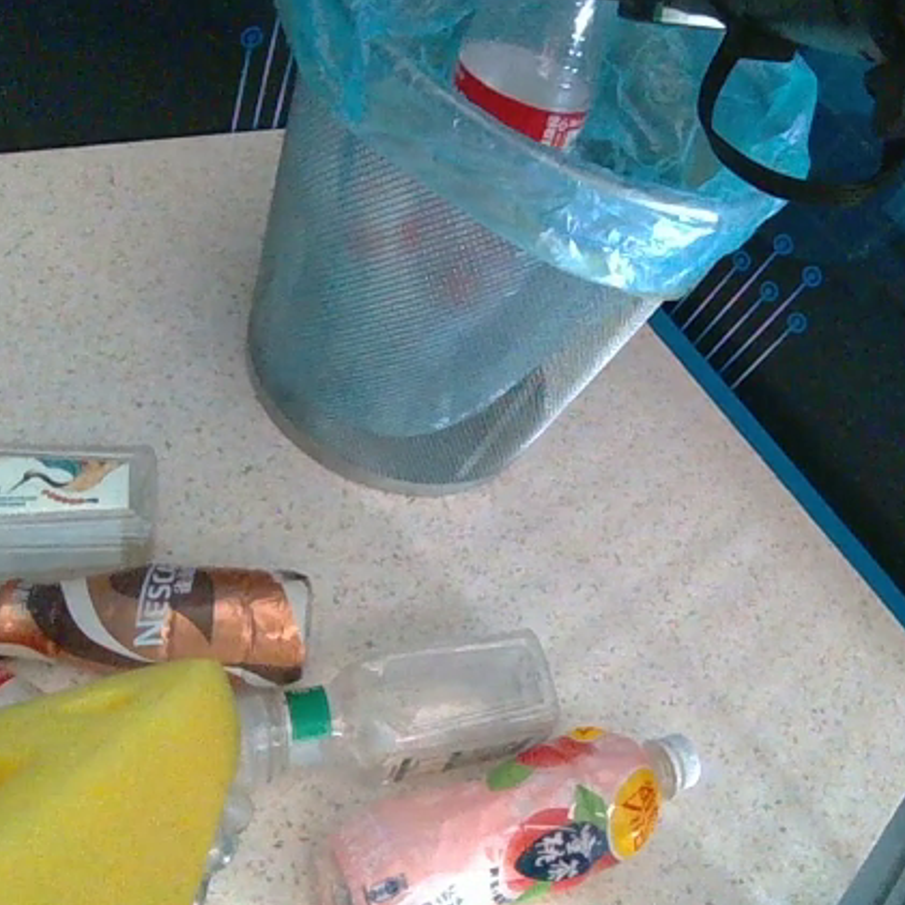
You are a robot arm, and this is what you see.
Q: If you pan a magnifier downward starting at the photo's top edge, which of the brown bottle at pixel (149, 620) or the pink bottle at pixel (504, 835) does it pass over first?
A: the brown bottle
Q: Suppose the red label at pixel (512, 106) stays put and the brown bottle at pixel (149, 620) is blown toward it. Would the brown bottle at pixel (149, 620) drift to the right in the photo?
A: yes
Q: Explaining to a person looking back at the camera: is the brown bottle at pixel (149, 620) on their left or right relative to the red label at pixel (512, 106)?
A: right
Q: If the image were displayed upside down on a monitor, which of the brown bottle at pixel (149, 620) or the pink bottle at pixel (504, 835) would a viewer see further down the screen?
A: the brown bottle
